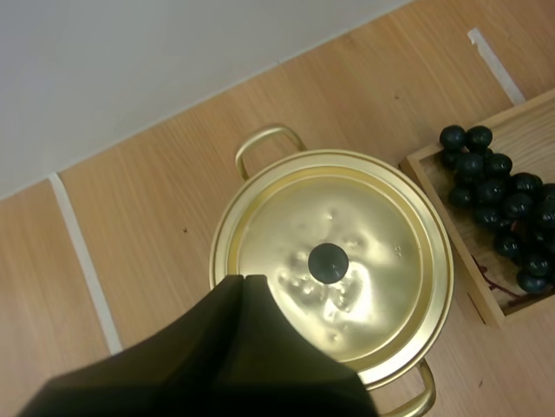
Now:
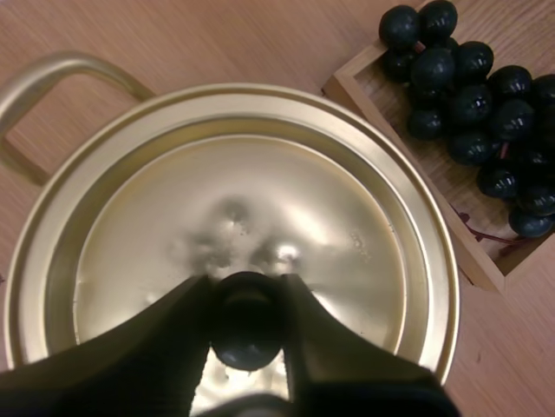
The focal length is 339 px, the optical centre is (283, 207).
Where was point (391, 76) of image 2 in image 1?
[444, 164]
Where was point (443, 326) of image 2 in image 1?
[440, 312]
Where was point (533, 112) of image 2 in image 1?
[532, 203]
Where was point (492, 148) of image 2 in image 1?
[505, 223]
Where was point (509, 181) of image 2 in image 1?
[513, 246]
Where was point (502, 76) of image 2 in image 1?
[518, 178]
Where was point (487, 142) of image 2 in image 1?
[499, 216]
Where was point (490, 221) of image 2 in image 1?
[504, 277]
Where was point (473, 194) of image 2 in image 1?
[492, 254]
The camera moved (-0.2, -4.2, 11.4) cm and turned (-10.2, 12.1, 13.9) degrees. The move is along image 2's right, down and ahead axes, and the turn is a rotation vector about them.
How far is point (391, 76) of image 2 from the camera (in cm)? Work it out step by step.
In image 1: (444, 164)
Lens distortion: small
Without the rotation = (444, 164) rotated by (10.2, -12.1, -13.9) degrees = (348, 78)
Disparity in x = 348 − 391 = -43 px
Pixels from centre = 348 − 283 = 65 px
Depth = (focal length × move right − pixels from centre × move ahead) ÷ disparity = (339 × (-0.2) − 65 × 11.4) ÷ (-43) = (-67.8 − 741) ÷ (-43) = -808.8 ÷ (-43) = 18.8 cm
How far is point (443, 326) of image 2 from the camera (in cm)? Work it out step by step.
In image 1: (440, 312)
Lens distortion: small
Without the rotation = (440, 312) rotated by (10.2, -12.1, -13.9) degrees = (368, 216)
Disparity in y = 216 − 326 = -110 px
Pixels from centre = 216 − 207 = 9 px
Depth = (focal length × move down − pixels from centre × move ahead) ÷ disparity = (339 × (-4.2) − 9 × 11.4) ÷ (-110) = (-1423.8 − 102.6) ÷ (-110) = -1526.4 ÷ (-110) = 13.9 cm
